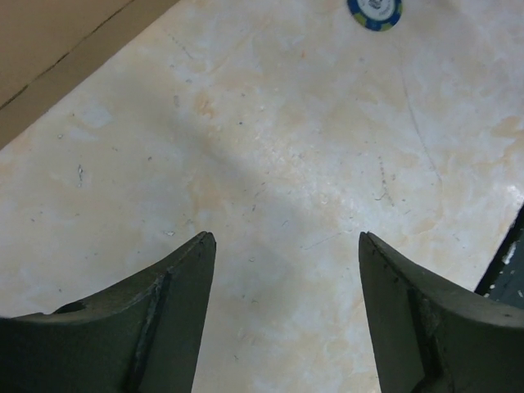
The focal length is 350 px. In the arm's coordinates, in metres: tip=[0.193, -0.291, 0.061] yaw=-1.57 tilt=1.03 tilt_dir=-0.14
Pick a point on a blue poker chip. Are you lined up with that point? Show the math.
Blue poker chip: pixel (380, 15)
Spot straight below the gripper: (264, 243)
Error right in the picture ≈ 0.074 m
Error up in the picture ≈ 0.149 m
Picture right, in the arm's axes = (cos(yaw), sin(yaw)) = (cos(-1.57), sin(-1.57)) = (0.001, -1.000)
Picture up, in the arm's axes = (-sin(yaw), cos(yaw)) = (1.000, 0.001)
Move = error right × picture right + error up × picture up = 0.074 × (0.001, -1.000) + 0.149 × (1.000, 0.001) = (0.149, -0.074) m
Goal = tip + move = (0.193, -0.291) + (0.149, -0.074) = (0.342, -0.365) m
Distance to move = √(0.149² + (-0.074)²) = 0.166 m
Lined up (within 0.02 m)? 0.166 ≥ 0.02, so no
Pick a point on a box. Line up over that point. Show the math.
Box: pixel (18, 48)
Spot straight below the gripper: (264, 243)
Error right in the picture ≈ -0.126 m
Error up in the picture ≈ 0.093 m
Picture right, in the arm's axes = (cos(yaw), sin(yaw)) = (cos(-1.57), sin(-1.57)) = (0.001, -1.000)
Picture up, in the arm's axes = (-sin(yaw), cos(yaw)) = (1.000, 0.001)
Move = error right × picture right + error up × picture up = -0.126 × (0.001, -1.000) + 0.093 × (1.000, 0.001) = (0.093, 0.126) m
Goal = tip + move = (0.193, -0.291) + (0.093, 0.126) = (0.286, -0.165) m
Distance to move = √(0.093² + 0.126²) = 0.157 m
Lined up to begin with (within 0.02 m)? 0.157 ≥ 0.02, so no
